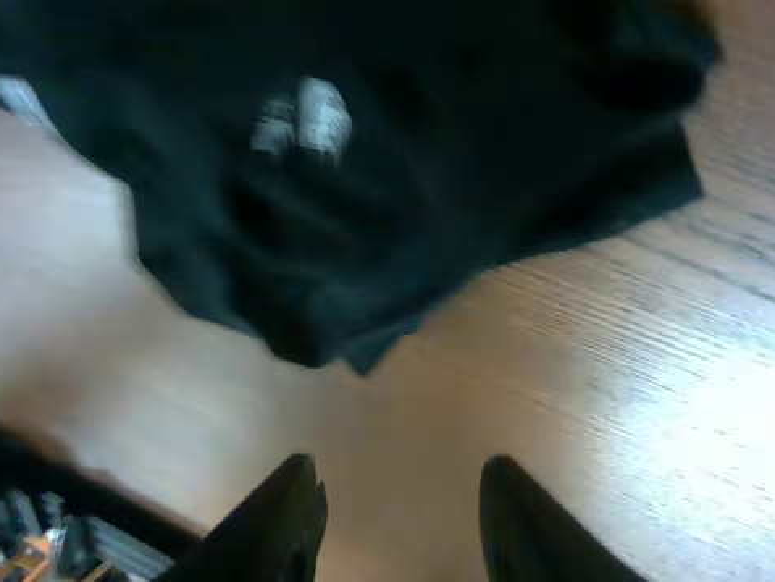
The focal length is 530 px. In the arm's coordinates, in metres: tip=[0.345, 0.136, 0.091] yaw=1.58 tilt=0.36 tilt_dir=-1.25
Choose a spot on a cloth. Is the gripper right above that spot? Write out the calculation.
Cloth: at (362, 147)
Going straight down, the gripper lands at: (491, 272)
Error right in the picture ≈ -0.040 m
Error up in the picture ≈ 0.036 m
Picture right, in the arm's axes = (cos(yaw), sin(yaw)) = (cos(1.58), sin(1.58)) = (-0.009, 1.000)
Picture up, in the arm's axes = (-sin(yaw), cos(yaw)) = (-1.000, -0.009)
Move = error right × picture right + error up × picture up = -0.040 × (-0.009, 1.000) + 0.036 × (-1.000, -0.009) = (-0.036, -0.040) m
Target = tip + move = (0.345, 0.136) + (-0.036, -0.040) = (0.309, 0.096) m
Length of the move = √((-0.036)² + (-0.040)²) = 0.054 m
Lined up (within 0.02 m)? 0.054 ≥ 0.02, so no
